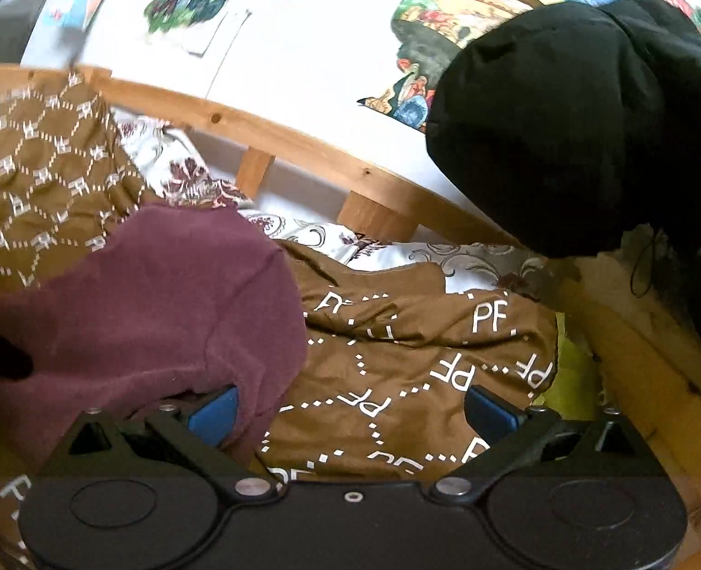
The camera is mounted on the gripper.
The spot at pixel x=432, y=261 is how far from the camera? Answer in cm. 42.1
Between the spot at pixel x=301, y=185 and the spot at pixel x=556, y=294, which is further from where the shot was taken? spot at pixel x=301, y=185
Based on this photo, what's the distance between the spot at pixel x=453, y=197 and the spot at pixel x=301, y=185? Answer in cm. 26.3
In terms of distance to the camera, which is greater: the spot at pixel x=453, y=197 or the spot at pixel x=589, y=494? spot at pixel x=453, y=197
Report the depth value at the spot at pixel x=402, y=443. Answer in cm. 19.9
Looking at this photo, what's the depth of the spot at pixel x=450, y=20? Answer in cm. 45.8
